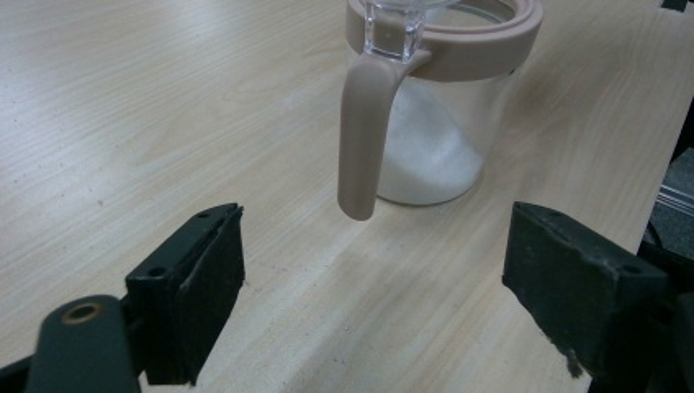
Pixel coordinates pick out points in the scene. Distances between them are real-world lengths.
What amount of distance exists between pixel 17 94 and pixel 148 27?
13.0 cm

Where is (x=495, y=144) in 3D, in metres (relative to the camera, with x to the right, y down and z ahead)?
(0.097, -0.033, 0.229)

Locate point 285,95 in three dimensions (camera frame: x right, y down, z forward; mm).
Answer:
(-44, -74, 263)

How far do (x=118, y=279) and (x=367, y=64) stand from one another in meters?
0.145

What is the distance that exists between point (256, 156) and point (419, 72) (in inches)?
4.81

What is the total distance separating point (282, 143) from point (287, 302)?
108 mm

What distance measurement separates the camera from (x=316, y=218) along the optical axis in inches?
7.42

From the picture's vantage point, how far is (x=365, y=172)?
13.9cm

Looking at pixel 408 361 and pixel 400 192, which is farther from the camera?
pixel 400 192

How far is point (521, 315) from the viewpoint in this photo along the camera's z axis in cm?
15.5

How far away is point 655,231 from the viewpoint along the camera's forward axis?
0.817 metres

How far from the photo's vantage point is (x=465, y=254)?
17.5 cm

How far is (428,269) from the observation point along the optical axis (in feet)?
0.557

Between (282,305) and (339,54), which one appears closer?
(282,305)

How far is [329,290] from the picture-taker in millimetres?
162

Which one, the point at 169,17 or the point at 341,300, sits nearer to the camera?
the point at 341,300

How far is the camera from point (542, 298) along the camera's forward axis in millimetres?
79

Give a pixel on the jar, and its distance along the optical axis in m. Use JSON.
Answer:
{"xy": [442, 99], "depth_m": 0.143}
